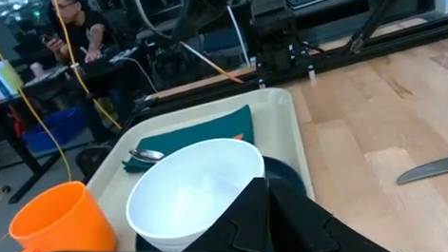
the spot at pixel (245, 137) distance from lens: 499 mm
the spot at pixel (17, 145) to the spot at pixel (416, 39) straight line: 2998 mm
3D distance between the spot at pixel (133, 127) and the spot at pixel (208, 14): 312 mm
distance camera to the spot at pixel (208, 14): 456 mm
